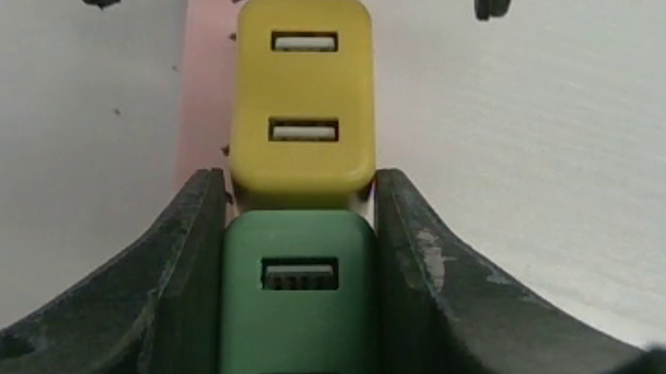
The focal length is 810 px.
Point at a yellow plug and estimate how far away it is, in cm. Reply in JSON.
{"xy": [304, 147], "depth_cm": 13.9}
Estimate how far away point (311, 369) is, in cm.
12.1
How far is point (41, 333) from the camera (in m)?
0.077
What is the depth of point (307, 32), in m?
0.150
